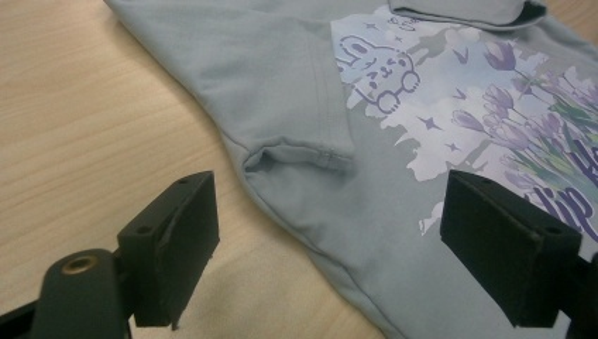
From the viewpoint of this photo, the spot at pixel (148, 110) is 0.172 meters away.
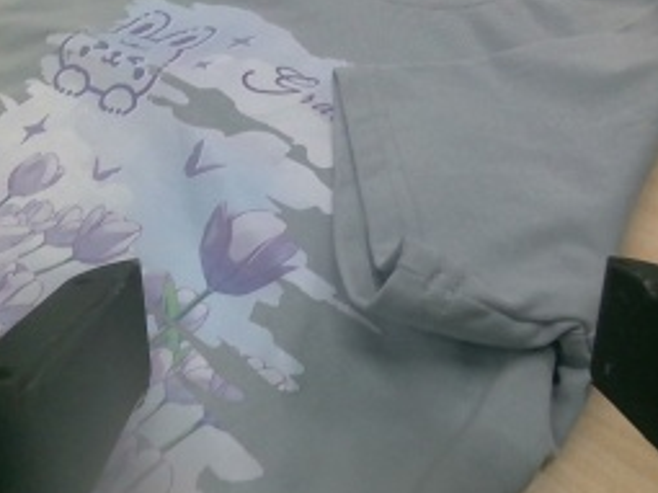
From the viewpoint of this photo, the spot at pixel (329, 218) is 0.190 meters away.
